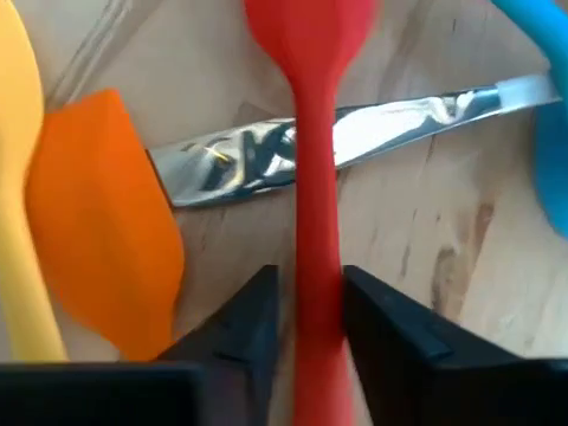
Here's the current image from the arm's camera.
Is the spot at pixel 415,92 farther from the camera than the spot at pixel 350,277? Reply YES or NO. YES
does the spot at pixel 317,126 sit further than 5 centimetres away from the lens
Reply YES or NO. YES
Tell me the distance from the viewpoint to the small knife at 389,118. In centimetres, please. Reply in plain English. Depth: 10.7 centimetres.
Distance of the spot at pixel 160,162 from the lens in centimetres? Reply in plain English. That's 10.4 centimetres.
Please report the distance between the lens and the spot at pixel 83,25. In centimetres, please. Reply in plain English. Depth: 10.9 centimetres.
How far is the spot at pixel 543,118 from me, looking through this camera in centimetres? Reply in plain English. 12.4 centimetres.
